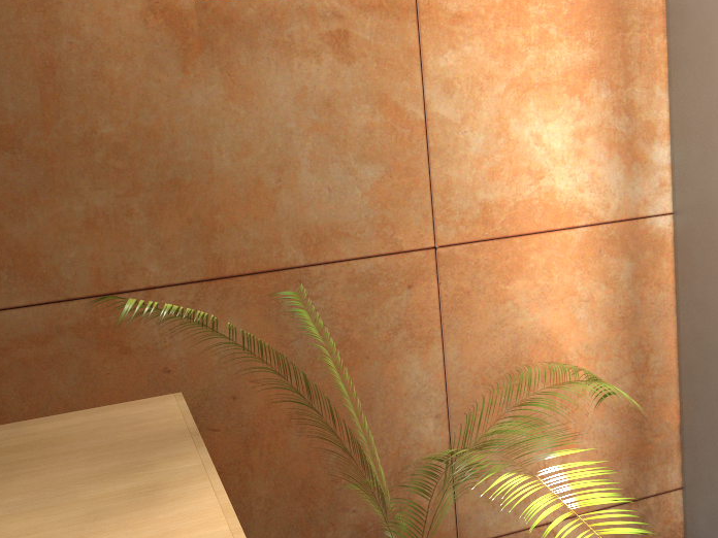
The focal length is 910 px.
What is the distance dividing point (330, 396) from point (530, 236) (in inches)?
29.4

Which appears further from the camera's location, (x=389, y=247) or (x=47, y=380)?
(x=389, y=247)

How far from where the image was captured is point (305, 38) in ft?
7.85

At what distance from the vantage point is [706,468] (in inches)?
112

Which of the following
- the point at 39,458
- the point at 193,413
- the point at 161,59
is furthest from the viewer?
the point at 193,413

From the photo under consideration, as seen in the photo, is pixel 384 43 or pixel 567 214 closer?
pixel 384 43

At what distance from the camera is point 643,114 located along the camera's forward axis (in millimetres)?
2736

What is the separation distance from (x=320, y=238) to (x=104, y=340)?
24.1 inches

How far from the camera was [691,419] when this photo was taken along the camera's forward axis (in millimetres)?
2879

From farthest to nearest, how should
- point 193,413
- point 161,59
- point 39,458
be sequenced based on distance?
point 193,413 > point 161,59 > point 39,458

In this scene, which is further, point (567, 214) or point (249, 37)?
point (567, 214)

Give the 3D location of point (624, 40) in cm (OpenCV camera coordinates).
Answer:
(79, -68, 268)

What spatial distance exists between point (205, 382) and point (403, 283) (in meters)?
0.60

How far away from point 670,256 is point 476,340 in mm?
704

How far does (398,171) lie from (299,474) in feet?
2.91

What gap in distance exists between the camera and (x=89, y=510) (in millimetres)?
1756

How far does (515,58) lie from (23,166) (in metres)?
1.35

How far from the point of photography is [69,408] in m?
2.36

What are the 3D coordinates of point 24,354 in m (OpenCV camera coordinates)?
(-0.82, 0.21, 2.30)

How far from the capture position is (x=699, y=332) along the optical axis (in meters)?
2.77

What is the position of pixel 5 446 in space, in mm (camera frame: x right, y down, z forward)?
(-807, 406, 2152)

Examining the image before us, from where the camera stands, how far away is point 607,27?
8.72 feet

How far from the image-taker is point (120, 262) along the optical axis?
2338 millimetres
